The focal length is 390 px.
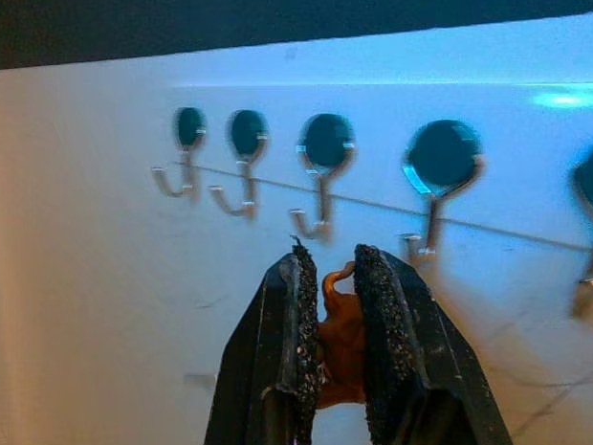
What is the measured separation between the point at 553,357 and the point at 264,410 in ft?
0.264

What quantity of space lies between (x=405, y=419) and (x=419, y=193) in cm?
6.4

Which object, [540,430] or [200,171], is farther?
[200,171]

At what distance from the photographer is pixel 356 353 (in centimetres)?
9.2

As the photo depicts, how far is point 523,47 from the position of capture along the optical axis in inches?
3.74

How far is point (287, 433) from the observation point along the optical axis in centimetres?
6.8

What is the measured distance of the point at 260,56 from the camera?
0.483 feet

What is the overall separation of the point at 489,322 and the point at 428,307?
1.49 inches

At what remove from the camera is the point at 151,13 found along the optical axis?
0.192 m

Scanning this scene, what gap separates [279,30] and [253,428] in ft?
0.428

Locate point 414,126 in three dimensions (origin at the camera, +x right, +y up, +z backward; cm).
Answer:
(3.5, 2.8, -11.3)

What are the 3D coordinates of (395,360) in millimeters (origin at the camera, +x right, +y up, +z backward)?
(18, -25, -71)

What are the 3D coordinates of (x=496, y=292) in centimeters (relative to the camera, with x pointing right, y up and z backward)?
(5.5, -1.9, -10.6)

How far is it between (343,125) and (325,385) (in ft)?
0.258

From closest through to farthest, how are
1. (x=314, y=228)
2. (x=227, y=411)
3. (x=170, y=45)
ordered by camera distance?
(x=227, y=411) → (x=314, y=228) → (x=170, y=45)

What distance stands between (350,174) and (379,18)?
0.158 ft

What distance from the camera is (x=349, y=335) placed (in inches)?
3.69

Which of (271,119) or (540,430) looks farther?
(271,119)

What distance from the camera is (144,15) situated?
0.196 meters

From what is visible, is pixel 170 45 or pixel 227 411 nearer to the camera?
pixel 227 411

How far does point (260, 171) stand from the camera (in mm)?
151

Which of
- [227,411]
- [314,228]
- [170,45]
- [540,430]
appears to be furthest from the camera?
[170,45]

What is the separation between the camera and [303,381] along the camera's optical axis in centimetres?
7.0
